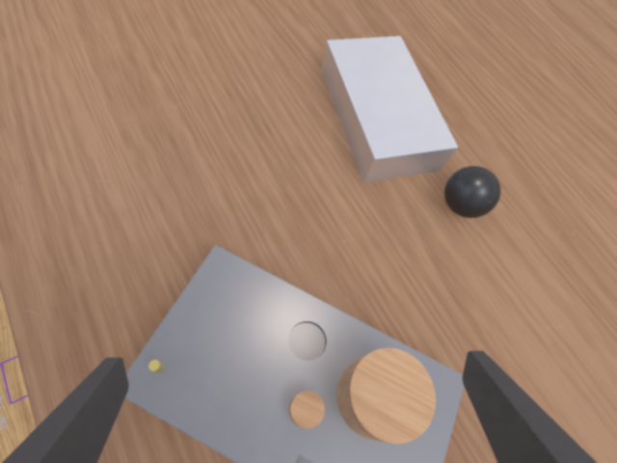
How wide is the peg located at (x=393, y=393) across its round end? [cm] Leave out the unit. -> 4.6
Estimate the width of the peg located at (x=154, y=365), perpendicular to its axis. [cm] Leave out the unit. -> 0.6
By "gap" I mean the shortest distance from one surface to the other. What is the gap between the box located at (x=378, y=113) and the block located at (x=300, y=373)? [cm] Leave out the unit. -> 11.8
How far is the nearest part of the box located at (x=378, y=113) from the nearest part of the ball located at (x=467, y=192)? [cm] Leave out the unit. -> 1.5
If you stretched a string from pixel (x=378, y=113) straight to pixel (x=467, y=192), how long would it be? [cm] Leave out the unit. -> 9.7
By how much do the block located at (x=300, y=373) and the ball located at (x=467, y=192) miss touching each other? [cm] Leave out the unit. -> 12.2
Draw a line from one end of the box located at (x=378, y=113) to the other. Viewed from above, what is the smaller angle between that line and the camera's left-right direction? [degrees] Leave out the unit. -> 75
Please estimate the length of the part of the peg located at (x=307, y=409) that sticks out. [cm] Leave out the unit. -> 1.0
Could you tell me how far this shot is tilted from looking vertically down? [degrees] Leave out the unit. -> 27
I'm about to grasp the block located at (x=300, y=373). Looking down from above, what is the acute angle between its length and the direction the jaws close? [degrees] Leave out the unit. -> 28
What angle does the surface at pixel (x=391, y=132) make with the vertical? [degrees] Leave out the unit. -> 90
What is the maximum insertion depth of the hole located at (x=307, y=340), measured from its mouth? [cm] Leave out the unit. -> 0.5
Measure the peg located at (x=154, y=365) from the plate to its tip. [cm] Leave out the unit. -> 1.2
